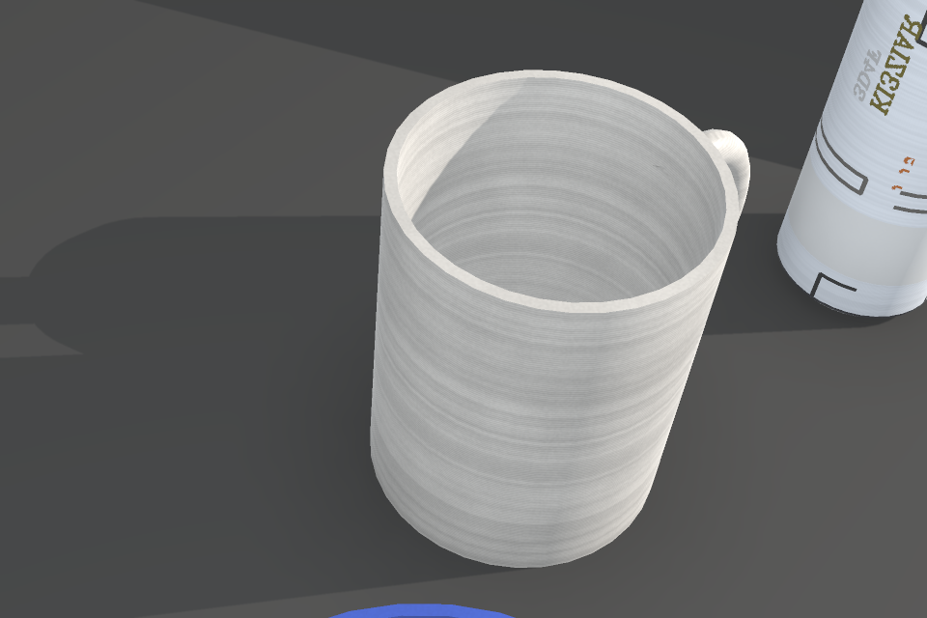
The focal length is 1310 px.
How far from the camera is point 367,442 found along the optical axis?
375 mm

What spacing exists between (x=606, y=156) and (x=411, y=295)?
0.254 feet

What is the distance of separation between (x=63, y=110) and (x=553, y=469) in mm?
242

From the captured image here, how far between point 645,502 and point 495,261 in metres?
0.081

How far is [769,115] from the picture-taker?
19.37 inches

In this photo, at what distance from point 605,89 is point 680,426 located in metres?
0.112

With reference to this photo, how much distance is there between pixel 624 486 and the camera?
0.337 metres

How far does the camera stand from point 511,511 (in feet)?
1.088

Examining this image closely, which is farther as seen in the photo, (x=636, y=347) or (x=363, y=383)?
(x=363, y=383)

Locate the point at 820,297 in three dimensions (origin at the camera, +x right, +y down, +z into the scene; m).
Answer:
(0.115, -0.004, 0.420)

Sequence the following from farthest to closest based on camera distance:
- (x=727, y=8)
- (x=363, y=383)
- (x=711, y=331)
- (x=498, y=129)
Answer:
(x=727, y=8) → (x=711, y=331) → (x=363, y=383) → (x=498, y=129)

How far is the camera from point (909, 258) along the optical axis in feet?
1.310

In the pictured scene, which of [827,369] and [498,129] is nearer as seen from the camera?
[498,129]

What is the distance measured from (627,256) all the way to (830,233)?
0.081 metres

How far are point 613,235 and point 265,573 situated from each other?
131 millimetres

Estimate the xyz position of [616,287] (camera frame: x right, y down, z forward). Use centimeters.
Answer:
(4.4, -0.6, 37.1)

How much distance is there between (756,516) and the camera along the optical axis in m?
0.369

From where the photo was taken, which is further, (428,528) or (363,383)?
(363,383)

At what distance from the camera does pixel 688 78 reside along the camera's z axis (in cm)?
50.3

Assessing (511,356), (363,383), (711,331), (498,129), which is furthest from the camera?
(711,331)

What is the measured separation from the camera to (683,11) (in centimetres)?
53.3

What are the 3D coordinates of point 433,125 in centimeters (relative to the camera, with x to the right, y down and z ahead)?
(-0.7, -4.5, 32.2)

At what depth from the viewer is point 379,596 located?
34.2 centimetres
